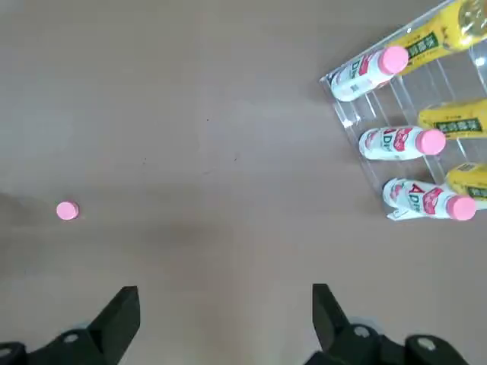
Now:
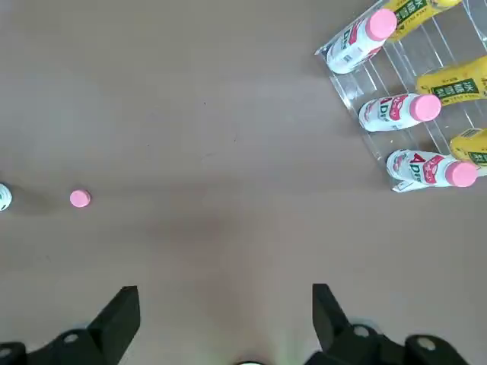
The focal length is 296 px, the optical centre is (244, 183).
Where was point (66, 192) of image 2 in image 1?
[53, 203]
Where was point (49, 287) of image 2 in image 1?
[23, 305]
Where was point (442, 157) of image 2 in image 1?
[442, 190]
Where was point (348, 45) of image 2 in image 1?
[358, 75]
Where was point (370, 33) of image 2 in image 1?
[383, 66]
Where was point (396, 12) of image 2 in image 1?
[406, 49]
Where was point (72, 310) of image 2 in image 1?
[47, 332]
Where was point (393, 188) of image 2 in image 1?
[388, 215]
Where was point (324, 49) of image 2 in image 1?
[330, 76]
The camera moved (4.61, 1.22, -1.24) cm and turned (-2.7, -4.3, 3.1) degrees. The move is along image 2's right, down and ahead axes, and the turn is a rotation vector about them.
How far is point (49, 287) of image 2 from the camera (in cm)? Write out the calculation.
Same point in image 1: (23, 305)
Lens distortion: small
With the camera's turn undone = (23, 305) rotated by (2.7, 4.3, -3.1) degrees = (65, 294)
Parallax in x = 65 - 49 = 16 px
Pixels from centre = 65 - 244 = -179 px
Depth = (focal length * move right - pixels from centre * move ahead) / parallax = (296 * 4.61 - (-179) * (-1.24)) / 16 = (1364.56 - 221.96) / 16 = 1142.6 / 16 = 71.4 cm
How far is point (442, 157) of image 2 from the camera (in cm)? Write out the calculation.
Same point in image 1: (442, 190)
Lens distortion: small
With the camera's turn undone = (442, 190) rotated by (2.7, 4.3, -3.1) degrees = (476, 164)
Parallax in x = 476 - 442 = 34 px
Pixels from centre = 476 - 244 = 232 px
Depth = (focal length * move right - pixels from centre * move ahead) / parallax = (296 * 4.61 - 232 * (-1.24)) / 34 = (1364.56 - (-287.68)) / 34 = 1652.24 / 34 = 48.6 cm
